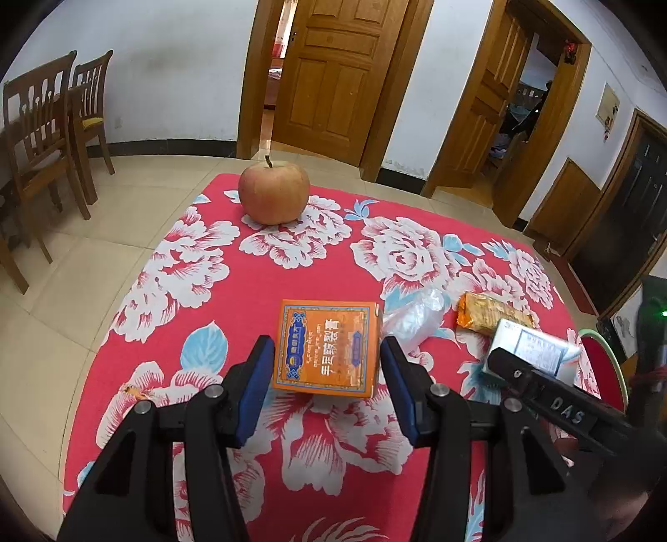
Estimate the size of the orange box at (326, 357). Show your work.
Actual span ≈ 4.3 cm
Edges: (323, 395), (331, 301)
Apparent span = √((331 − 323)² + (395 − 301)²) = 94 px
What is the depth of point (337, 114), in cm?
158.4
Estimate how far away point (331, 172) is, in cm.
164.3
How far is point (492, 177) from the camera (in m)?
2.680
